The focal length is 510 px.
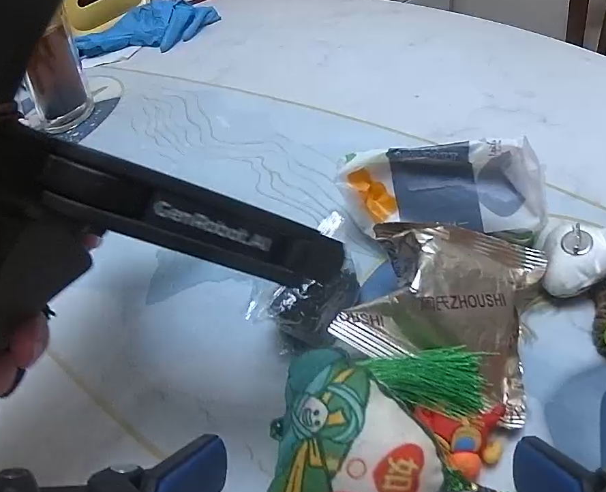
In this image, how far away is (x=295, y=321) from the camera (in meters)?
0.236

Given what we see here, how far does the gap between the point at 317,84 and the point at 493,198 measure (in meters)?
0.271

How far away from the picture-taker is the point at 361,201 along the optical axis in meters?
0.288

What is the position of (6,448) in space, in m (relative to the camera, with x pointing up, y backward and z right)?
(-0.106, -0.240, -0.175)

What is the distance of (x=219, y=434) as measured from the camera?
0.761 feet

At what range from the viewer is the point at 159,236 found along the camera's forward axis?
14.7 cm

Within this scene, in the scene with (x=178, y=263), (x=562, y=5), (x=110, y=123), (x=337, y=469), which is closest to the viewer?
(x=337, y=469)

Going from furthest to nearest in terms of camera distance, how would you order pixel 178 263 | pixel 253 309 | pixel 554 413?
pixel 178 263 > pixel 253 309 > pixel 554 413

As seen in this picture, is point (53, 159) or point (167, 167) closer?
point (53, 159)

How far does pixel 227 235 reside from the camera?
159mm

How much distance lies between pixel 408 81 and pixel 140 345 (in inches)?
13.54

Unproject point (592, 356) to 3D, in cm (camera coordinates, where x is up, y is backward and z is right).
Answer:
(-5.5, -23.1, 15.2)

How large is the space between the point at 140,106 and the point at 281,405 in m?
0.389

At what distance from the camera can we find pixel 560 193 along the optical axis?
327 mm

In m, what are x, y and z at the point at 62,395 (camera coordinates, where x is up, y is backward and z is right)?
(-0.080, -0.261, -0.141)

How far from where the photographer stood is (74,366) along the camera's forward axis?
0.901 feet

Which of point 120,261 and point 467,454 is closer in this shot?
point 467,454

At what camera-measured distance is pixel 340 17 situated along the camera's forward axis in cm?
62.9

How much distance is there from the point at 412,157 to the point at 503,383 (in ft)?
0.435

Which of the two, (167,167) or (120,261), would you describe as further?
(167,167)

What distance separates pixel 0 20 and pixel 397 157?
0.217m

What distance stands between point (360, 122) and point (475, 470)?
305 mm

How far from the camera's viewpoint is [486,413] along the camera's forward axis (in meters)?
0.202
